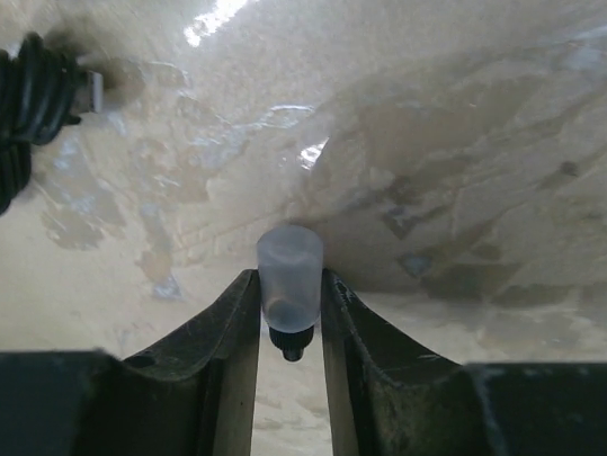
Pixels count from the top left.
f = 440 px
the surface at column 70, row 300 distance to camera (cm): 23.6
camera-to-surface at column 305, row 443 distance (cm): 23.3
the surface at column 479, row 336 z distance from camera (cm): 14.2
